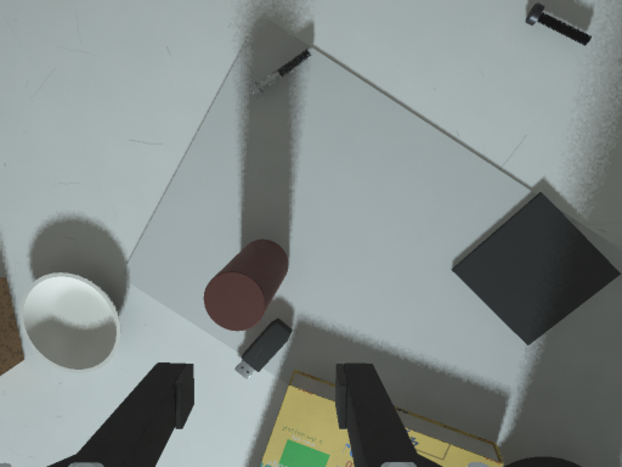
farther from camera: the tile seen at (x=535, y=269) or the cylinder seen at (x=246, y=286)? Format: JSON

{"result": "tile"}

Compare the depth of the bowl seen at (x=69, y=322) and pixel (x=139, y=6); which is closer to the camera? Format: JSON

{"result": "pixel (x=139, y=6)"}

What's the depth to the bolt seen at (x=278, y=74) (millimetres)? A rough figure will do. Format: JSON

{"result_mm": 287}

